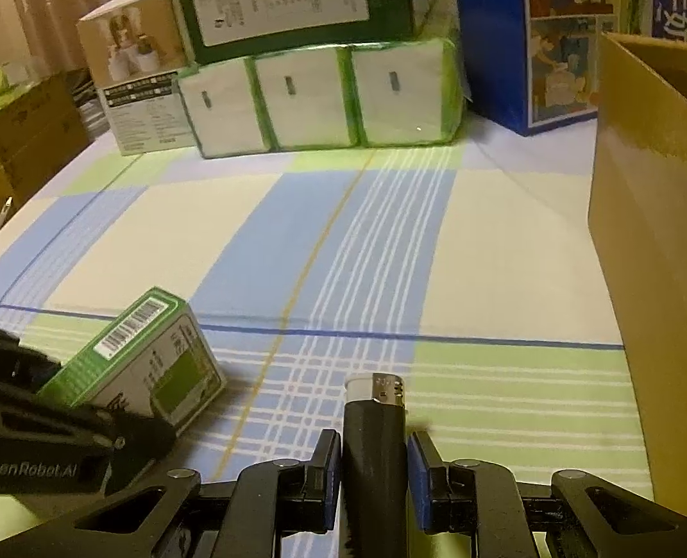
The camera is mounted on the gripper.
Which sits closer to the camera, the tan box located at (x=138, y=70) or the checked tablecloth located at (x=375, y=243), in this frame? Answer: checked tablecloth
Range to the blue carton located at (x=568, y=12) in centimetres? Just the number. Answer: 33.8
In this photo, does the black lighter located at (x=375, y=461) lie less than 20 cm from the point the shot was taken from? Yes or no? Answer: yes
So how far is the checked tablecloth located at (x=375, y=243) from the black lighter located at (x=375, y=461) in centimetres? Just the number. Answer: 19.3
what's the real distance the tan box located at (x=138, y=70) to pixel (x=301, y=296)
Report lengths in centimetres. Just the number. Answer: 35.5
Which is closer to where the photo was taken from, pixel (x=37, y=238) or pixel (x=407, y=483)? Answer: pixel (x=407, y=483)
